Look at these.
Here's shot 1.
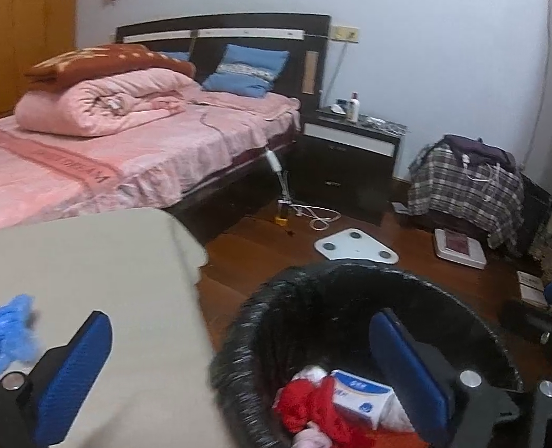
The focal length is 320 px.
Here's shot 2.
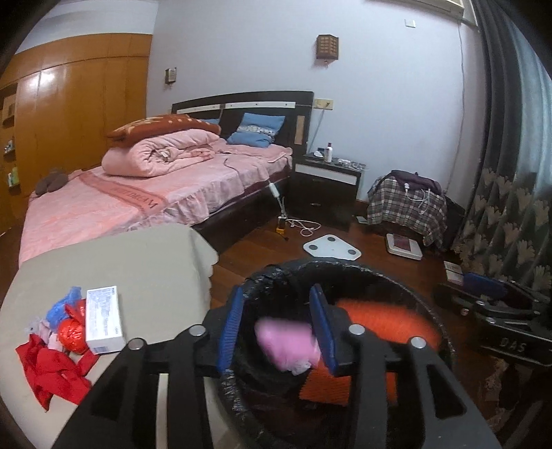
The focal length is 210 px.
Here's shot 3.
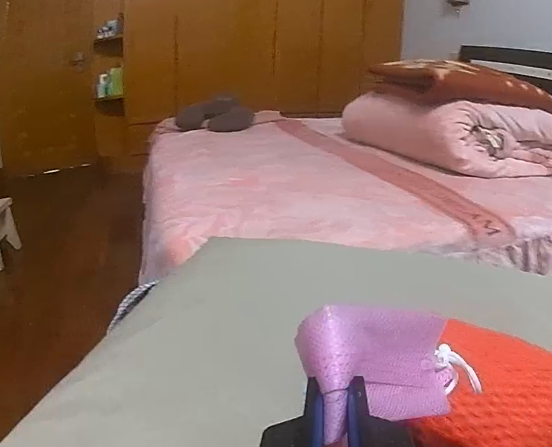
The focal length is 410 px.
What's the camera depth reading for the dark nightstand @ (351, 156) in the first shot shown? 148.9 centimeters
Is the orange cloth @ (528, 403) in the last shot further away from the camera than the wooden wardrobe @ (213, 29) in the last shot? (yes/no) no
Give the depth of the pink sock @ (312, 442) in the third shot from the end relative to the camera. 30.8 centimeters
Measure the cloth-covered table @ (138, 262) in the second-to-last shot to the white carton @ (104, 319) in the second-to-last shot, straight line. 16.9 centimeters
